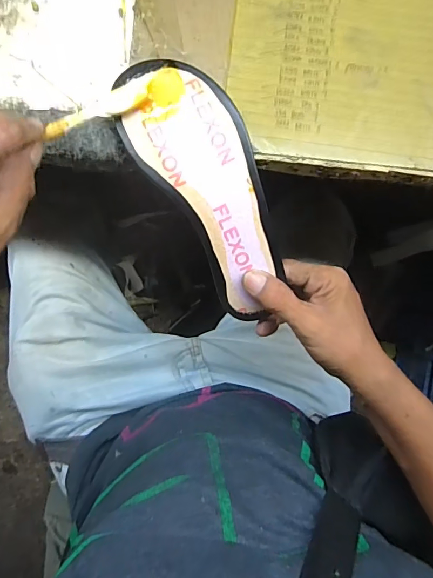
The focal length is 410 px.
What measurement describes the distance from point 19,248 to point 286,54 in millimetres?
383

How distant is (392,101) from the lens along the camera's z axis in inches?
13.13

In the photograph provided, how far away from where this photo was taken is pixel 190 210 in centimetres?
32.6

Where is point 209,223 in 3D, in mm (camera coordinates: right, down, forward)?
(-5, -52, 332)

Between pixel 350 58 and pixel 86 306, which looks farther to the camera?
pixel 86 306

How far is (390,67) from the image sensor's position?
1.102ft

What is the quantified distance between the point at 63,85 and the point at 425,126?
0.293 m

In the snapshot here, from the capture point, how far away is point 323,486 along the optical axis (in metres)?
0.360

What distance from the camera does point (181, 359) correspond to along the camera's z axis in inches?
20.41

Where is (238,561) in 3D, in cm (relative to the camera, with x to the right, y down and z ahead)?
(1.5, 18.0, 27.3)

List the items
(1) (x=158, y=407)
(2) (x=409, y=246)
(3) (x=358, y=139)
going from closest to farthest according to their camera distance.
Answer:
(3) (x=358, y=139), (1) (x=158, y=407), (2) (x=409, y=246)

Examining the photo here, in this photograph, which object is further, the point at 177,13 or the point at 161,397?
the point at 161,397

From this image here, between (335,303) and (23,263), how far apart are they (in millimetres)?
383

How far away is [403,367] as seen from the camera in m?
1.002

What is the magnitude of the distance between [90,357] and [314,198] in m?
0.359

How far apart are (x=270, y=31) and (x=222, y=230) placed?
16.5 cm

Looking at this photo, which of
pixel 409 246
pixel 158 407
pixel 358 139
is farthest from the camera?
pixel 409 246

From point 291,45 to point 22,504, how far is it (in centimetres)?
122.9

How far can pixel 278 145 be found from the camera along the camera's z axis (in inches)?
12.96

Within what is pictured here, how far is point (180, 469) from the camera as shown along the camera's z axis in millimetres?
361

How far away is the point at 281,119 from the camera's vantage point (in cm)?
33.3

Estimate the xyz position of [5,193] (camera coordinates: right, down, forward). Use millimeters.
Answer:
(-138, -62, 271)

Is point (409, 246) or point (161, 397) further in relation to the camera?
point (409, 246)
